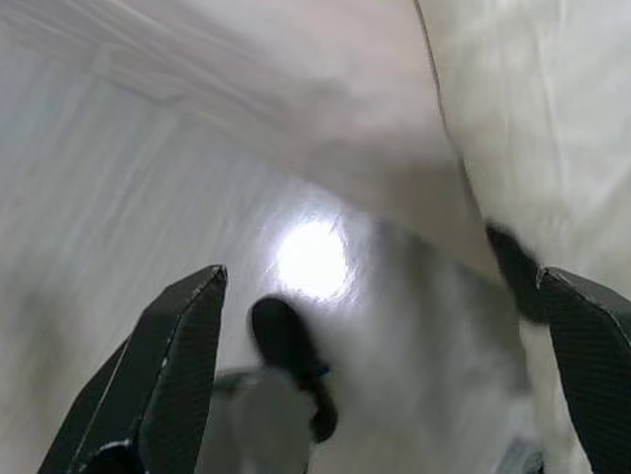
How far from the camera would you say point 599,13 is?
0.724 ft

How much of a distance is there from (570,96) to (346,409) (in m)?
0.531

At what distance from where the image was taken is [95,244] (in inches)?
28.19

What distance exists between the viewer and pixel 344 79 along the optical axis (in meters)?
0.309

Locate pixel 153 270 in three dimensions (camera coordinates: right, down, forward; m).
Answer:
(-0.213, 0.044, 0.706)

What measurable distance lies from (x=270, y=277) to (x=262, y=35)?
422 mm

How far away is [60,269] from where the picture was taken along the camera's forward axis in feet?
2.355

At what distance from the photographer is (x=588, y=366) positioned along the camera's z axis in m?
0.091

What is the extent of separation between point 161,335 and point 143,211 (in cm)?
66.4

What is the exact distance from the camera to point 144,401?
0.242 feet

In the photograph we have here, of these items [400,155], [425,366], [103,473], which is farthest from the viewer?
[425,366]

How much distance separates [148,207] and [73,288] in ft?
0.479

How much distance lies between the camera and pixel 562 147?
0.242 metres

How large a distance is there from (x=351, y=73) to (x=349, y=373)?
464 millimetres

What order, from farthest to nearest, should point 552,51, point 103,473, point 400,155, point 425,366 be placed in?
1. point 425,366
2. point 400,155
3. point 552,51
4. point 103,473

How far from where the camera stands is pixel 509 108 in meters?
0.253

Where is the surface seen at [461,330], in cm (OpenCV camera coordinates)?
(18.5, 11.8, 66.4)

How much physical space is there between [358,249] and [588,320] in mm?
587

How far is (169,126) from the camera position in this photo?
2.352ft

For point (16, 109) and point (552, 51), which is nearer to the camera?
point (552, 51)

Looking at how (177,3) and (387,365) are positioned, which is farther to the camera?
(387,365)

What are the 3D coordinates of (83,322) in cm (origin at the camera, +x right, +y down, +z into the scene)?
(-30.4, 11.2, 70.9)

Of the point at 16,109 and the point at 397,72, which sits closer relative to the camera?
the point at 397,72
